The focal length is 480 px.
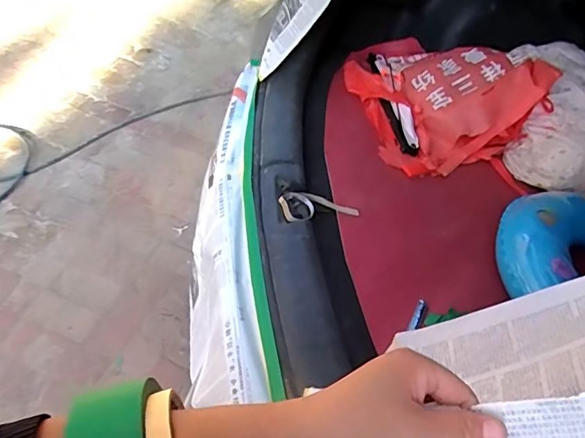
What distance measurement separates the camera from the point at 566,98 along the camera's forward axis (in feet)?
3.957

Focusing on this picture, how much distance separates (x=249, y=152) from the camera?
1166 millimetres

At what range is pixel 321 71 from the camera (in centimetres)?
144.0

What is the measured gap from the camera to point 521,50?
132.5cm

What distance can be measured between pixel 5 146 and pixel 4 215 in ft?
1.345

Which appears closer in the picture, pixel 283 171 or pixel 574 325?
pixel 574 325

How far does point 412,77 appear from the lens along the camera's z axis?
1.309 m

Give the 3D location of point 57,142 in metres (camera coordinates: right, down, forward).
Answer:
(-1.038, -0.339, 2.124)

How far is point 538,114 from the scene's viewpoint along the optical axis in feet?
3.993

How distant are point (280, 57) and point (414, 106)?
375 mm

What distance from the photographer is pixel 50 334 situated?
63.88 inches

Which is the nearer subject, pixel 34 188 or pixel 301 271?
pixel 301 271

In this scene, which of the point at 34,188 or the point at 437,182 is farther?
the point at 34,188

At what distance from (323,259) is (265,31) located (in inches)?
28.33

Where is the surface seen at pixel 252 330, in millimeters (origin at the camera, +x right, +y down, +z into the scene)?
(-73, 205, 884)

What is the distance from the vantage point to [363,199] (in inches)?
43.68

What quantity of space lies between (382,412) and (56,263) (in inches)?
68.24

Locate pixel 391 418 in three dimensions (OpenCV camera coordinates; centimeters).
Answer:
(5.9, 12.0, 28.8)

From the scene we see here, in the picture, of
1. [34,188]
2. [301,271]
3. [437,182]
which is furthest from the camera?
[34,188]

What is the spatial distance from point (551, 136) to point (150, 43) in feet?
6.850

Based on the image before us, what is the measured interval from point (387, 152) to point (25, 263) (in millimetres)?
1345

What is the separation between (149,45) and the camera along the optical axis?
2546 millimetres

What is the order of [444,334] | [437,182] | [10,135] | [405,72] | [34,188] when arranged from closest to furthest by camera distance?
[444,334] → [437,182] → [405,72] → [34,188] → [10,135]
